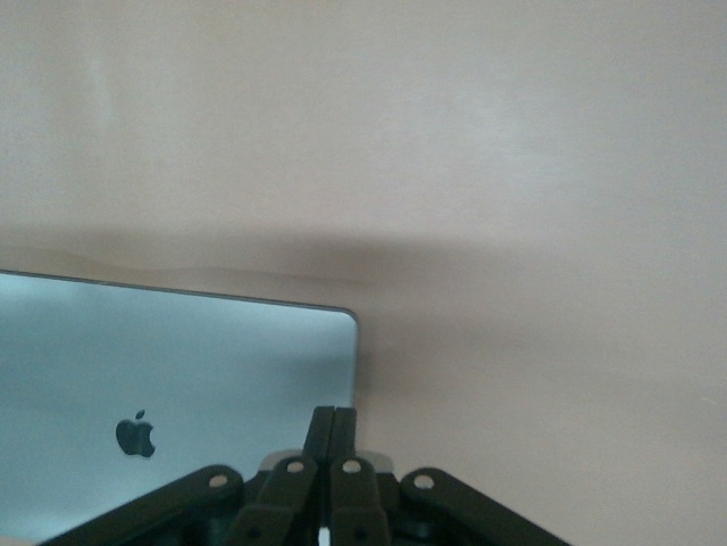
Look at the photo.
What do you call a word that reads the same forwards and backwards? A word that reads the same in both directions is called a palindrome.
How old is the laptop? The photo can't show how old the laptop is.
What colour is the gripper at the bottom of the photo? The gripper is black.
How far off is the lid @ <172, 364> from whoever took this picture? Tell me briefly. Roughly 29.9 centimeters from the viewpoint.
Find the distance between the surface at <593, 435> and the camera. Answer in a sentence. The surface at <593, 435> sits about 28.9 centimeters away.
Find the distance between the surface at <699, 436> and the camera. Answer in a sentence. The depth is 28.2 centimeters.
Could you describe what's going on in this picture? A laptop with a smooth metallic finish and a fruit-shaped logo lies at the left on a plain, pale surface. A dark gripper with its jaws together reaches in from the bottom edge. The rest of the surface looks empty, with a soft shadow near the laptop.
